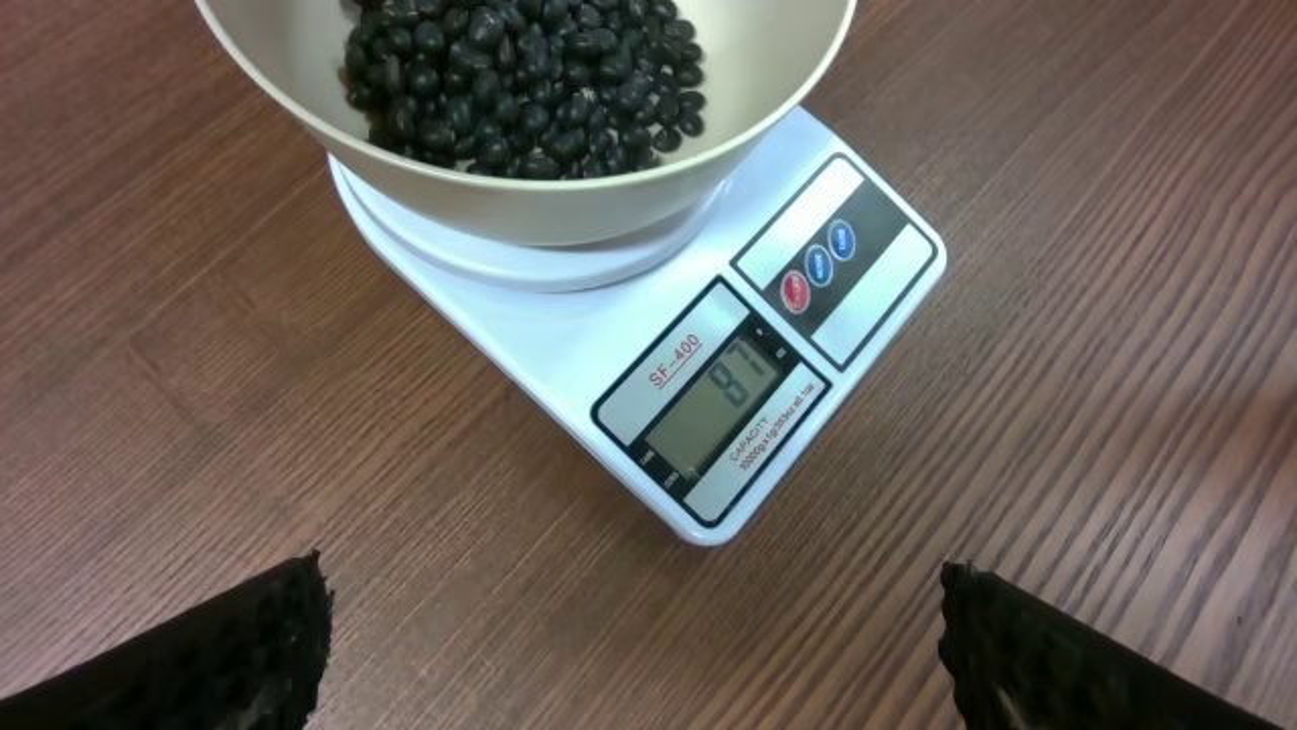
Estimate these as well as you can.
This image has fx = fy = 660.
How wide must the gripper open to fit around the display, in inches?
0.7in
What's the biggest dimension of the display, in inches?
1.9in
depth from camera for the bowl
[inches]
8.2in
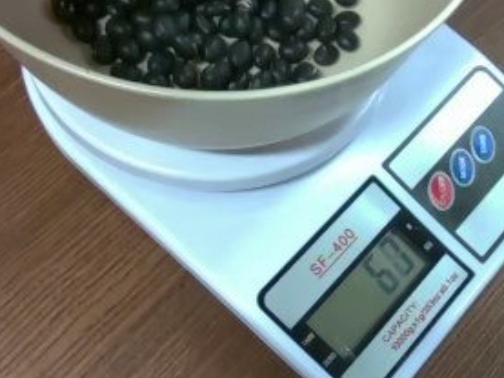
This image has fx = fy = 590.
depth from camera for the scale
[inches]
8.8in
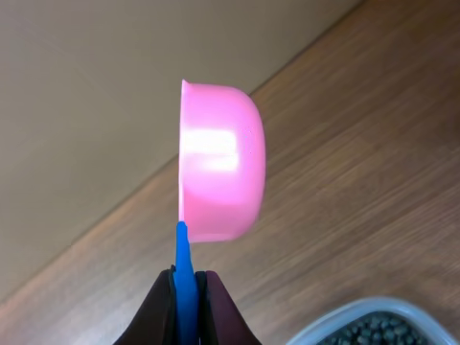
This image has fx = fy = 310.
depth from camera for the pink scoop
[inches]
4.3in
